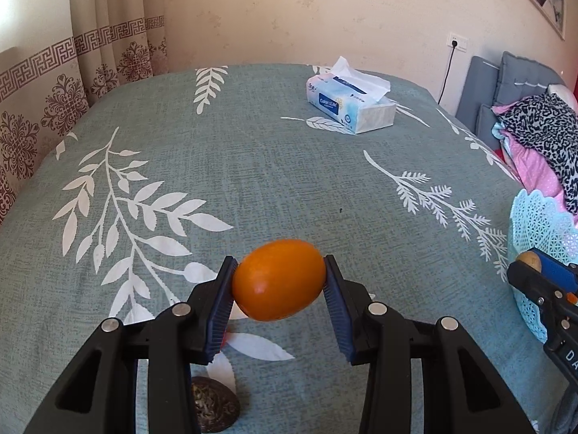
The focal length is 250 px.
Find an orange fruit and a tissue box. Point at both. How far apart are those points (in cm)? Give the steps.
Orange fruit: pixel (282, 275), depth ≈ 9.7 cm
Tissue box: pixel (345, 102), depth ≈ 32.2 cm
Offset in the image plane ≈ 18.9 cm
Depth offset = 32.2 - 9.7 = 22.5 cm
Total distance = sqrt(offset in the image plane^2 + depth offset^2) = sqrt(18.9^2 + 22.5^2) = 29.4 cm
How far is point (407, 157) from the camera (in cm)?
30.4
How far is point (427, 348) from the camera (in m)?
0.06
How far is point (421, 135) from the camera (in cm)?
35.1
